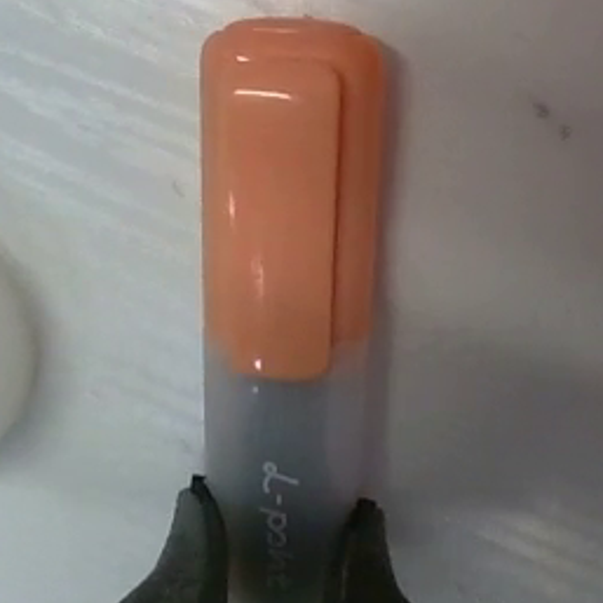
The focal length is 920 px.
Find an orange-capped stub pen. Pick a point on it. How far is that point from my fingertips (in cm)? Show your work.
Where the fingertips would meet: at (292, 522), depth ≈ 14.9 cm
Orange-capped stub pen: at (294, 87), depth ≈ 10.9 cm
Forward = object depth - fingertip depth = 10.9 - 14.9 = -4.0 cm
Right of the fingertips ≈ 0.2 cm
Down from the fingertips ≈ -5.7 cm
Total distance = √(forward² + right² + down²) = √((-4.0)² + 0.2² + (-5.7)²) = 7.0 cm
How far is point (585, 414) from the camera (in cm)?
14.0
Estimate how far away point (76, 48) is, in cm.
12.6
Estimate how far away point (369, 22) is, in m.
0.122
